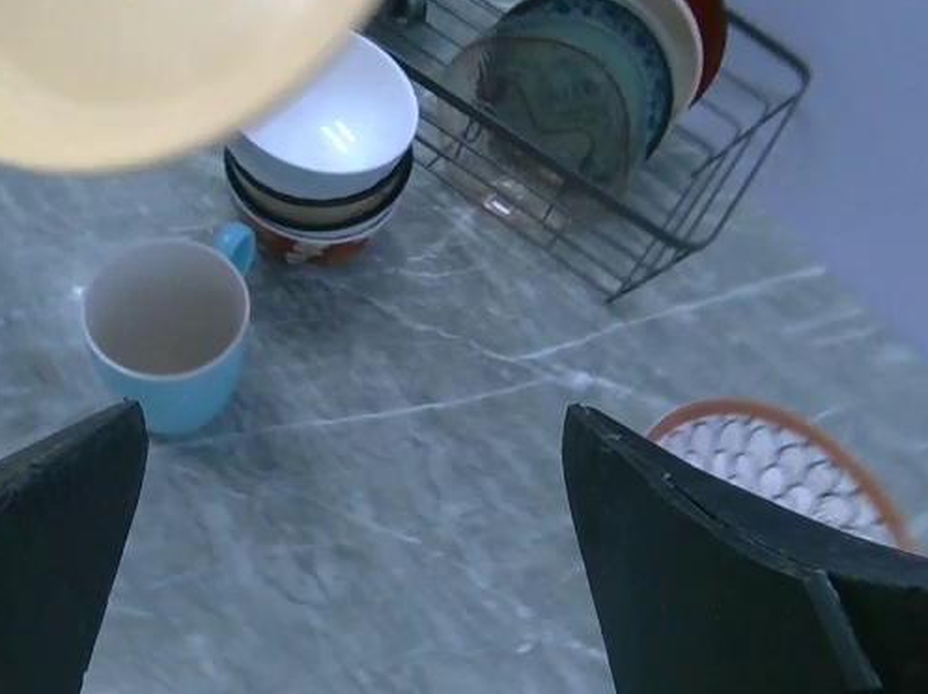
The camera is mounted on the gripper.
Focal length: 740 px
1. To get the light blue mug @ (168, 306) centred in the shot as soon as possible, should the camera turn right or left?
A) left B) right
A)
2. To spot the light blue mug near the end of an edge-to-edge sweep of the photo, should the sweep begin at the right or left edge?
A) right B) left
A)
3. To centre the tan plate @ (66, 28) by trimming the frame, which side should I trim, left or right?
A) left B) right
B)
